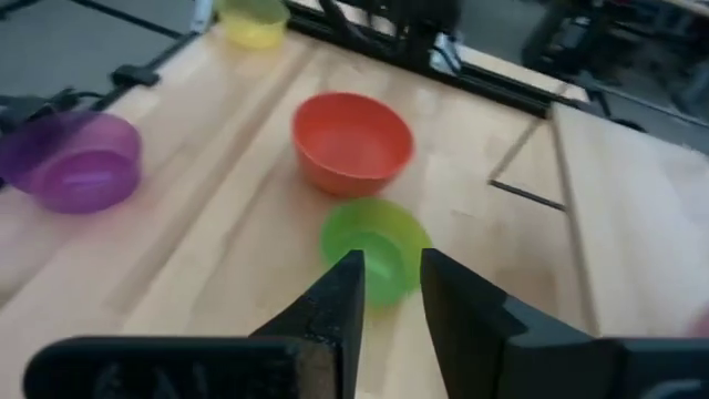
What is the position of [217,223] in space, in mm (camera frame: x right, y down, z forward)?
(-147, 21, 389)

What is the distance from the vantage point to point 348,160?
47.9 cm

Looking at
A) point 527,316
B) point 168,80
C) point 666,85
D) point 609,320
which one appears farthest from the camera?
point 666,85

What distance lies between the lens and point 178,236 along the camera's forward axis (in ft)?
1.213

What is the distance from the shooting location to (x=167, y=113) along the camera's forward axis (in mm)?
474

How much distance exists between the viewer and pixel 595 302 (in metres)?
0.249

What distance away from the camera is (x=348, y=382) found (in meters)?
0.071

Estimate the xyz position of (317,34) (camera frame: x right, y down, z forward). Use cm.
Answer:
(-6.8, -31.6, 67.2)

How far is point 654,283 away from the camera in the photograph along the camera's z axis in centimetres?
27.2

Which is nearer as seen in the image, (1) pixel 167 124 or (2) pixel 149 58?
(1) pixel 167 124

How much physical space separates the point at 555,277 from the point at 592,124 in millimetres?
187

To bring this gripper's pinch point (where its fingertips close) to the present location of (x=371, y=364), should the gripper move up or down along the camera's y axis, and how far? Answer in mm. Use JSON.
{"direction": "down", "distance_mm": 130}

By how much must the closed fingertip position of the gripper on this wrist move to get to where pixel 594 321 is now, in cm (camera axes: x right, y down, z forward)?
(15.3, 6.2, 13.3)

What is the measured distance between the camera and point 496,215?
0.490 meters

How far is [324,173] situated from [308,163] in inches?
0.84

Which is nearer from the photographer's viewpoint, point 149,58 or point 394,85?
point 149,58

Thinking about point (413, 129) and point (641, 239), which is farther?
point (413, 129)

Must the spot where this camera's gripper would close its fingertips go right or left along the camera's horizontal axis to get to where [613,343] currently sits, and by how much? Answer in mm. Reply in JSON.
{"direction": "right", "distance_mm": 16}

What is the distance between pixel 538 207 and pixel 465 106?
0.751ft

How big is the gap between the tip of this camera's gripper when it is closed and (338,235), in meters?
0.295

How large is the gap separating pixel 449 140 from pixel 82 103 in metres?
0.499

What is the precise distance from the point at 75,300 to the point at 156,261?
0.069 metres

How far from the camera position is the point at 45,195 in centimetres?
35.3

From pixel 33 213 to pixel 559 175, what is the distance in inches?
20.31

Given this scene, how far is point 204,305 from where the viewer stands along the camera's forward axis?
33.3cm

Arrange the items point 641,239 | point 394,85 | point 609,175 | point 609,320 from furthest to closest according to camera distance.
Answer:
point 394,85, point 609,175, point 641,239, point 609,320

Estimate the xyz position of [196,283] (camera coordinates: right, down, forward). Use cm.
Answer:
(-15.0, 7.6, 34.4)
